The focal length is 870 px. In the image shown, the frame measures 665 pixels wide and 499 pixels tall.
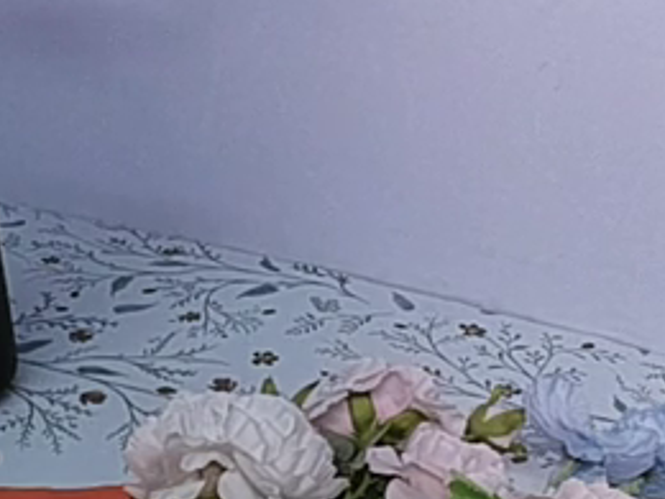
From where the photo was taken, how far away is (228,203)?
66.5 cm

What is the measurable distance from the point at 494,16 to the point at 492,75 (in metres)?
0.038

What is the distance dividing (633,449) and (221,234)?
15.65 inches

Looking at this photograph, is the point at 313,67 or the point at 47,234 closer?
the point at 313,67

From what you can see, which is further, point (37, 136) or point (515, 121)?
point (37, 136)

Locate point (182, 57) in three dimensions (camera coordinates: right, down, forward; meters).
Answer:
(-0.109, -0.145, 0.636)

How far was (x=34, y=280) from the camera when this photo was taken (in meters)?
0.597

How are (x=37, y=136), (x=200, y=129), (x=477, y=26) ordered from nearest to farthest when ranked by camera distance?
(x=477, y=26)
(x=200, y=129)
(x=37, y=136)

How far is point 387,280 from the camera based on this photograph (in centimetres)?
63.5

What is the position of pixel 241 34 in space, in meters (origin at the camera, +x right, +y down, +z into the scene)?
(-0.062, -0.155, 0.614)

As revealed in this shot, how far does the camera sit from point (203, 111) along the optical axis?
64.6 cm

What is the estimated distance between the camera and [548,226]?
57.7 centimetres

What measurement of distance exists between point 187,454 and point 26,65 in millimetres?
492

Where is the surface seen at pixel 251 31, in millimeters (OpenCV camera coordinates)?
(-54, -156, 610)

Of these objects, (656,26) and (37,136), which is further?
(37,136)

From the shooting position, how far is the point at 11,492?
37.5cm

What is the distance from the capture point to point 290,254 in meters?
0.659

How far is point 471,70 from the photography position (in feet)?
1.845

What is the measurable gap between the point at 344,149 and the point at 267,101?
66 mm

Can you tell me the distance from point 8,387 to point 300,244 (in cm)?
25.9

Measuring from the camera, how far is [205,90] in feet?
2.098

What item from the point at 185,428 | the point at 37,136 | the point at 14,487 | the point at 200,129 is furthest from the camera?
the point at 37,136

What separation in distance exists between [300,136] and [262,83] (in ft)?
0.155
